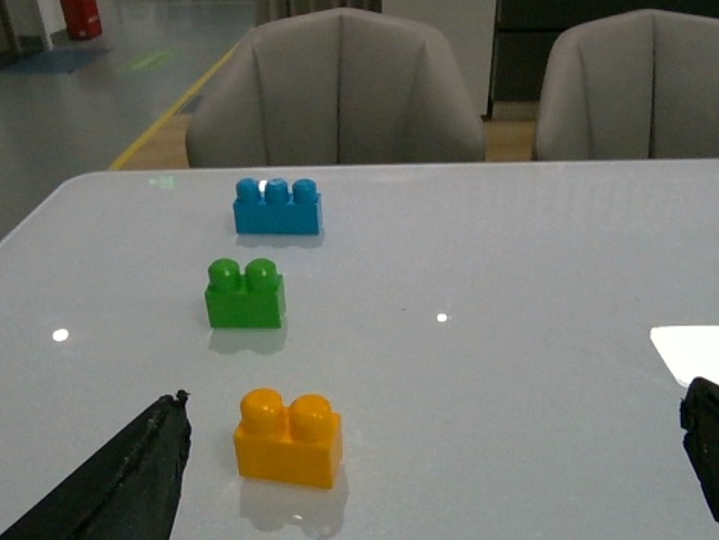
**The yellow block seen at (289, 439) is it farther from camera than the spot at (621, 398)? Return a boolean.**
False

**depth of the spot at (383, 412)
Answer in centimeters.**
Roughly 46.0 cm from the viewpoint.

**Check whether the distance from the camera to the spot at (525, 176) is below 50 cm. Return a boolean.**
False

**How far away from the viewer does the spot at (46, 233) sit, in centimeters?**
About 72.8 cm from the camera.

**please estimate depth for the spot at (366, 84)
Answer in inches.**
That's 40.2 in.

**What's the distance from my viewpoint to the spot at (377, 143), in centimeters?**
Somewhere near 104.4 cm.

